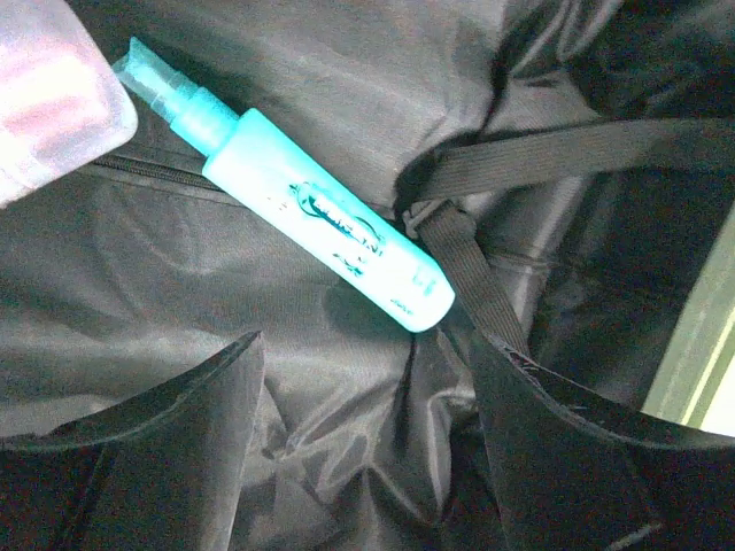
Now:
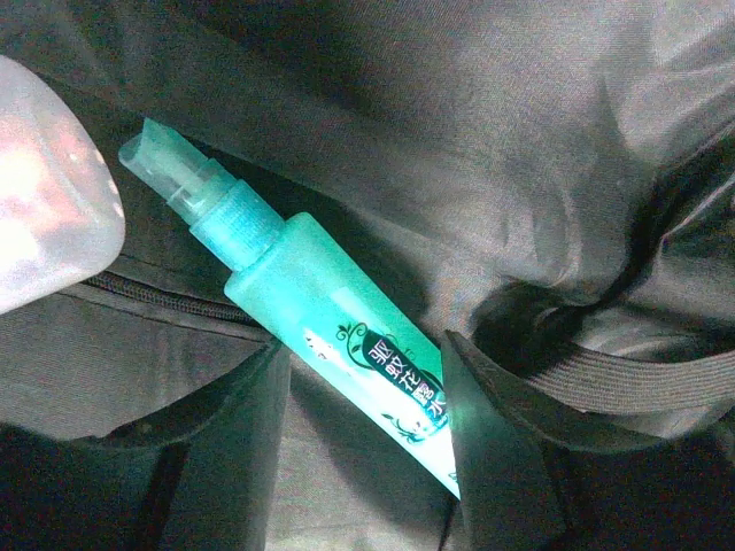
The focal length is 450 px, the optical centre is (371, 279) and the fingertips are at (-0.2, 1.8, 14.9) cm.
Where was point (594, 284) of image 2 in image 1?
[470, 130]
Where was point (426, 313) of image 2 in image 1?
[352, 175]
